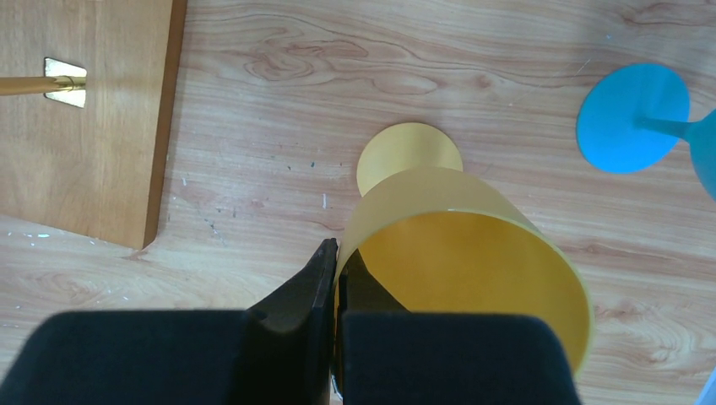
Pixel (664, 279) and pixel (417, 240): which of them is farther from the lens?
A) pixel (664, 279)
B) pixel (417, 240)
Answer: A)
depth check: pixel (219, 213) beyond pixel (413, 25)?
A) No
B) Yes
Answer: B)
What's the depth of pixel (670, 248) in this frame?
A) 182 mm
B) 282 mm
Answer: B)
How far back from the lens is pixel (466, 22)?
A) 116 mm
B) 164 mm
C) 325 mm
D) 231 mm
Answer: D)
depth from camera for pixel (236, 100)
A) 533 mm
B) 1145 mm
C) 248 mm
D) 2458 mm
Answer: C)
